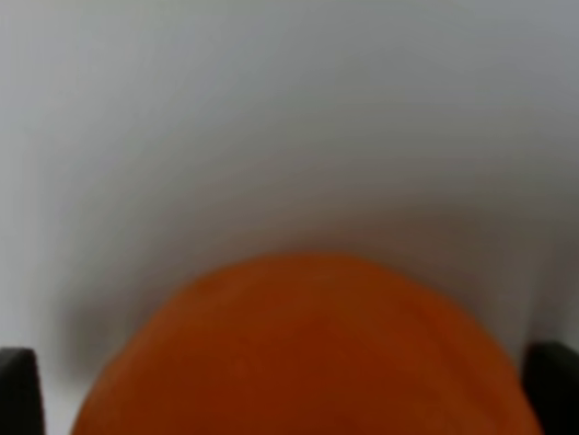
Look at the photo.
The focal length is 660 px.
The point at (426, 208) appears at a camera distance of 12.4 cm.
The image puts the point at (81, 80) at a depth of 11.8 cm.
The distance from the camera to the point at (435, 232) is 12.6 cm.
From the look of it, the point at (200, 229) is 12.8 cm from the camera.
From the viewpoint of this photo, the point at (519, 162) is 12.0 cm away.
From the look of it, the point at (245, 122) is 11.9 cm from the camera.
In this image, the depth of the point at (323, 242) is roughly 12.8 cm.
